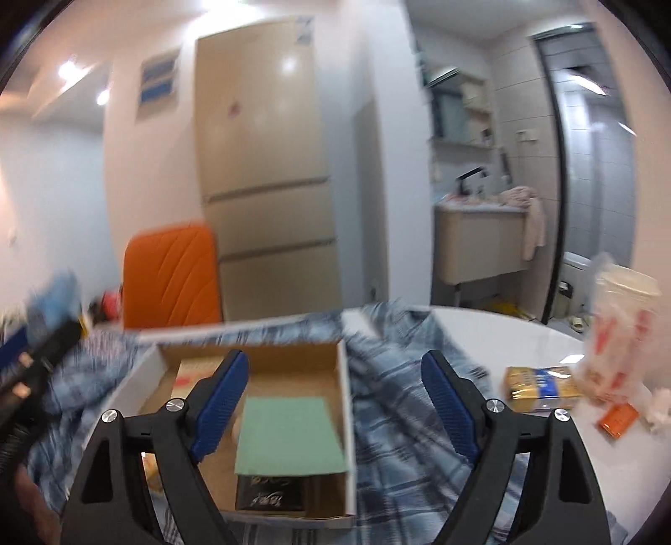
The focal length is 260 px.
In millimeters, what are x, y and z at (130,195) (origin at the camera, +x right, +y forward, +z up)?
(-1315, 1189, 558)

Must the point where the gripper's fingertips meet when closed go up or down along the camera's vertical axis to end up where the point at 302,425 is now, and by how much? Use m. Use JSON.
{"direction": "down", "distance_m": 0.070}

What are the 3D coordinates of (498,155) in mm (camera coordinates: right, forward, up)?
(1243, 1505, 971)

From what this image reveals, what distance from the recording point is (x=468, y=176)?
1.430 m

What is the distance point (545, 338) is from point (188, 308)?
2.026ft

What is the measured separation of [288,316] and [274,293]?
12.1 centimetres

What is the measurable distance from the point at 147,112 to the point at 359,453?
1918 millimetres

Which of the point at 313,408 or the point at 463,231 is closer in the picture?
the point at 313,408

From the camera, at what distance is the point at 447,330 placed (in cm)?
33.7

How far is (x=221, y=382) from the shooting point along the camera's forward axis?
0.084m

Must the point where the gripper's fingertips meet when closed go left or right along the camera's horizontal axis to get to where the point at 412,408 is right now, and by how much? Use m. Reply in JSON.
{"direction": "right", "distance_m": 0.062}

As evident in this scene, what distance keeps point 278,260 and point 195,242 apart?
58.3cm

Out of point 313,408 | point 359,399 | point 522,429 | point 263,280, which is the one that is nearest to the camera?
point 522,429

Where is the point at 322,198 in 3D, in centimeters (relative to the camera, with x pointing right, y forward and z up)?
(-5.1, 96.3, 32.8)

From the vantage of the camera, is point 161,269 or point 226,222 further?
point 226,222

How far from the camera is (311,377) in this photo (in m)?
0.267

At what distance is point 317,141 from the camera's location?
2.910 ft

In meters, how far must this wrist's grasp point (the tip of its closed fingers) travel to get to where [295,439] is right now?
0.081

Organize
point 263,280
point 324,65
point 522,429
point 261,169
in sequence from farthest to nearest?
1. point 324,65
2. point 263,280
3. point 261,169
4. point 522,429

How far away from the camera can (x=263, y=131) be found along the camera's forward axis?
835 millimetres

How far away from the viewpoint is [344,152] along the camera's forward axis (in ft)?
4.607

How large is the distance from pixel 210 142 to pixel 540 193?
1.942 m

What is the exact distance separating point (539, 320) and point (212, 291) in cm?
201.6

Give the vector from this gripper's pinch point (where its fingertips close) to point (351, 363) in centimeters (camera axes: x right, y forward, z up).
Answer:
(1.6, 13.6, -5.0)

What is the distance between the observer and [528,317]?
1534mm

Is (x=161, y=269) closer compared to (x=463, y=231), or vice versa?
(x=161, y=269)

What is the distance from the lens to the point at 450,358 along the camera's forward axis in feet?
0.891
